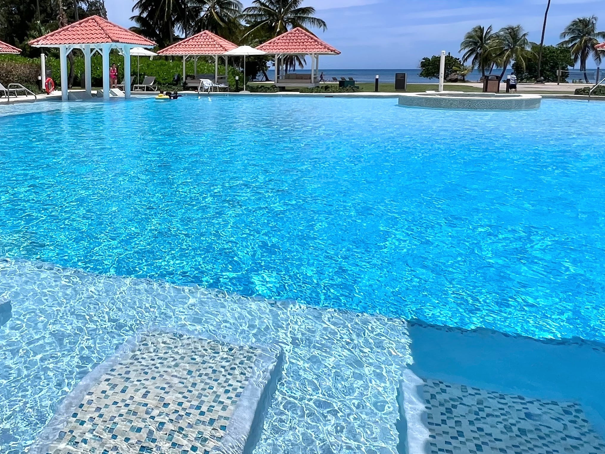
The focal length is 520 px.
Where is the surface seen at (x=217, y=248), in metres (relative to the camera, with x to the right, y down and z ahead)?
(-1.08, 0.26, 6.53)

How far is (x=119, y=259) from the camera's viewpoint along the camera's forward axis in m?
5.93

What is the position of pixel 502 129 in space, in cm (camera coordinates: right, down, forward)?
(634, -335, 1869)

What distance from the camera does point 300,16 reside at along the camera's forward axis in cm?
4170

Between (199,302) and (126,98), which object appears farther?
(126,98)

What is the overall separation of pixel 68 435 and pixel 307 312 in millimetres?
2602

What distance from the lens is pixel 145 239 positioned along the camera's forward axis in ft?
21.7

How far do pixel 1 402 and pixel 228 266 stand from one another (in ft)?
9.96

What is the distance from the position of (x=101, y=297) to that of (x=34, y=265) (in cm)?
115

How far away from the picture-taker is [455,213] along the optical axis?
854 centimetres

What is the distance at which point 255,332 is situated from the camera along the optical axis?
15.0ft

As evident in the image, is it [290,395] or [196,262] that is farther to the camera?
[196,262]

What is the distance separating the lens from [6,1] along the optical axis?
3864cm

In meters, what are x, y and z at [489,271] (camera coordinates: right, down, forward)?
(1.98, 0.43, 6.52)

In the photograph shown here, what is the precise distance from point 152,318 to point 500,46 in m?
58.2

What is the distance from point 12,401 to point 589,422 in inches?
141

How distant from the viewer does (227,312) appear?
4.90 meters

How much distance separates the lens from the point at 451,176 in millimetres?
10999

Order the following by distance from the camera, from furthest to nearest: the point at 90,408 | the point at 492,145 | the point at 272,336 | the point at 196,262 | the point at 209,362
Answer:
the point at 492,145 > the point at 196,262 > the point at 272,336 > the point at 209,362 > the point at 90,408

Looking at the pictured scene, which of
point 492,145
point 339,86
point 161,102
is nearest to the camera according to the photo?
point 492,145

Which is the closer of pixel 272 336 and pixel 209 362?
pixel 209 362

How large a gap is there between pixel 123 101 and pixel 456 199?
2020 centimetres

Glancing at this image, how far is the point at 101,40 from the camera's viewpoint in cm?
2262
